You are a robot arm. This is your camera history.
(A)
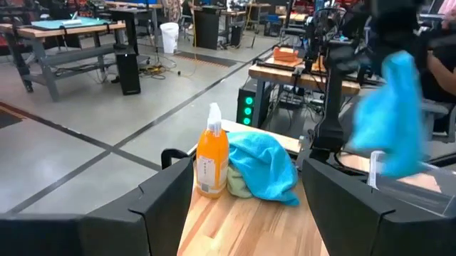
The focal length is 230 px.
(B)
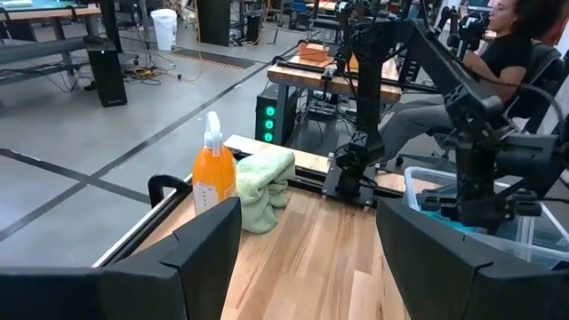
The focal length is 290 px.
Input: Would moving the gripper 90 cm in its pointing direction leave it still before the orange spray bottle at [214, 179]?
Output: no
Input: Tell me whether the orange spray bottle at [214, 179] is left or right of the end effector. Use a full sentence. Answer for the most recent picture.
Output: To center on the orange spray bottle at [214, 179], the arm must translate left.
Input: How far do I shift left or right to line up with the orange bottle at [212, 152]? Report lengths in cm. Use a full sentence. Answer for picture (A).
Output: The left-right offset of the orange bottle at [212, 152] with respect to the end effector is 5.1 cm left.
